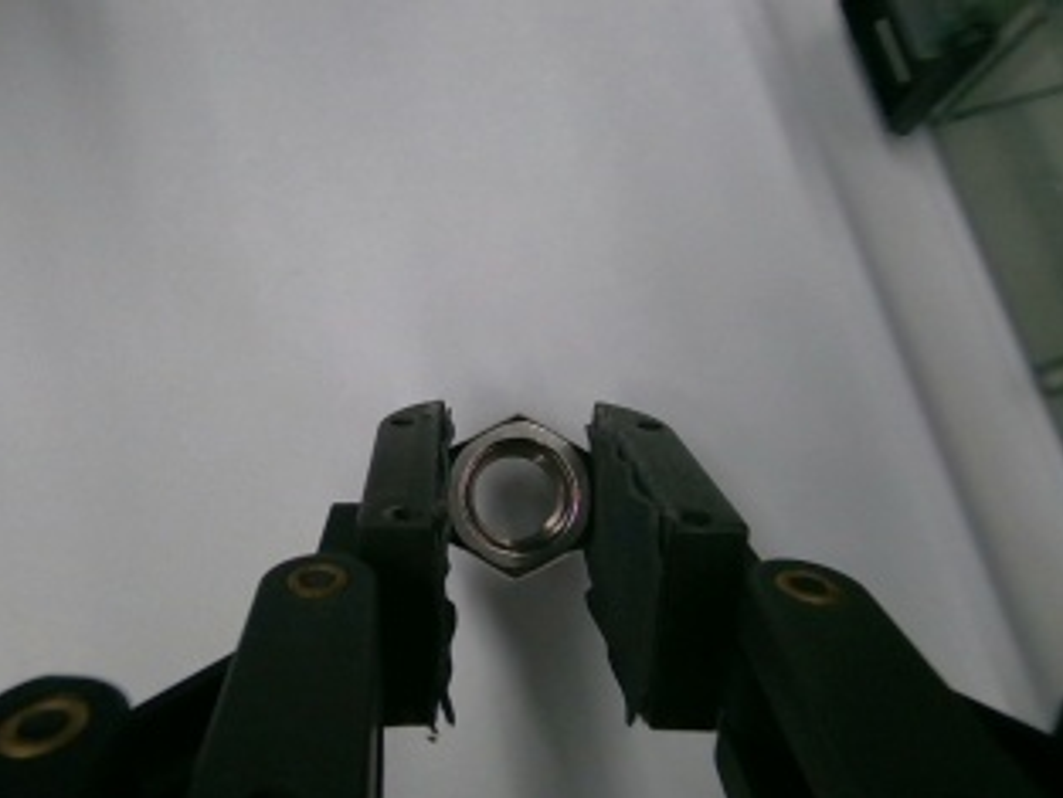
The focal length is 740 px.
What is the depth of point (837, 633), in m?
0.060
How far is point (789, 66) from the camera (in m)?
0.133
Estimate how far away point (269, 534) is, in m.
0.127
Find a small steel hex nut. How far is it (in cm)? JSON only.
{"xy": [517, 439], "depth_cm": 9.6}
